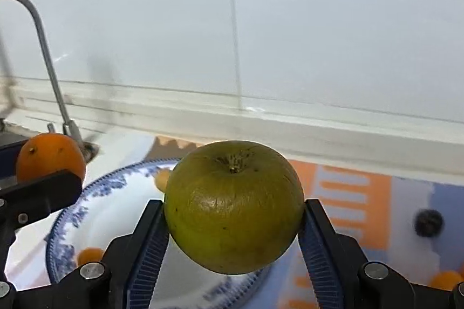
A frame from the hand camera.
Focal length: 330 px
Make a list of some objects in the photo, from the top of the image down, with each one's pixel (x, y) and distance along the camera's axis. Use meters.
1. yellow-green fruit: [233, 207], 0.097 m
2. dark round fruit: [428, 223], 0.256 m

